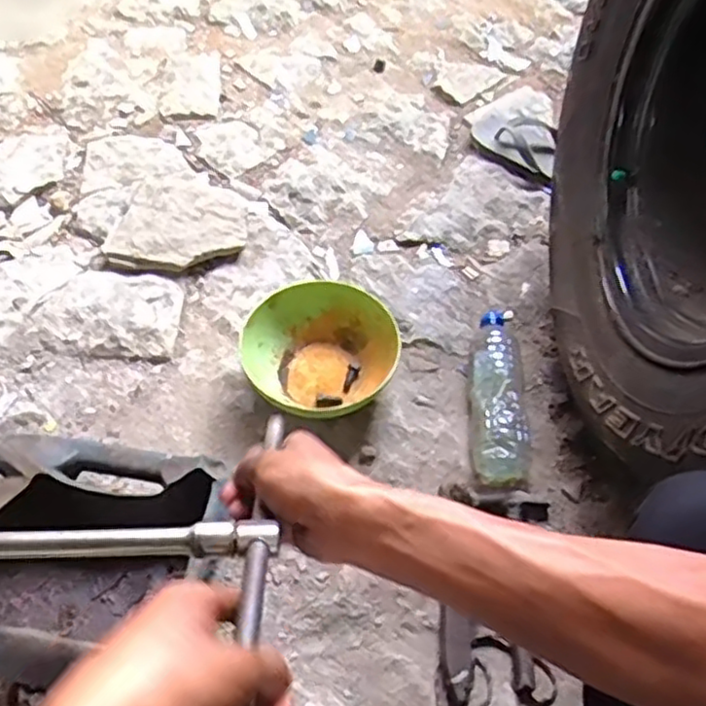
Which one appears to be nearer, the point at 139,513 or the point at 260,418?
the point at 139,513

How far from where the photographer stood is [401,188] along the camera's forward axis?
112.0cm

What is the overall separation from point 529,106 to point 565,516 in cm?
76.9

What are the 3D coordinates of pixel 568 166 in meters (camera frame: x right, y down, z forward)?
(0.265, -0.230, 0.867)

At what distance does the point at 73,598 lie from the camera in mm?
726

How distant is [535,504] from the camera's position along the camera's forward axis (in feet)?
2.633

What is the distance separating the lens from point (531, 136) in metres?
1.145

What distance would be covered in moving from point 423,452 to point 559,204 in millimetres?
356

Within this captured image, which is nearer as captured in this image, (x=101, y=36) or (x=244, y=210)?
(x=244, y=210)

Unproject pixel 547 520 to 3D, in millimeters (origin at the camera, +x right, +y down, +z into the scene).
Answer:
(222, 191, 800)

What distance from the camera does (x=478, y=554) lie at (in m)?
0.388

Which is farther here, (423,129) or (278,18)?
(278,18)

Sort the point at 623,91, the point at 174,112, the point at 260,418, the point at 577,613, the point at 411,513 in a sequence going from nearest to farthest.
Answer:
the point at 577,613, the point at 411,513, the point at 623,91, the point at 260,418, the point at 174,112

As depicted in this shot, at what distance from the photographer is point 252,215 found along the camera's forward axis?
106.2cm

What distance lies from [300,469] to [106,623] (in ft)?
1.340

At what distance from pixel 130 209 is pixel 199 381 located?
29.2 centimetres

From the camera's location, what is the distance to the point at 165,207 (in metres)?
1.016

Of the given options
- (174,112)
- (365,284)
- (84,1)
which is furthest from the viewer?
(84,1)

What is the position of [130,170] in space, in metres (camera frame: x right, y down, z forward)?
(-0.346, -0.284, 1.096)

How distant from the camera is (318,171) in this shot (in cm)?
112.7

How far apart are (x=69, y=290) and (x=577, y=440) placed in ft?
2.238

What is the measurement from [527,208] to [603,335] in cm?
39.5

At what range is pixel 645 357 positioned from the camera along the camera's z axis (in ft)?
2.209
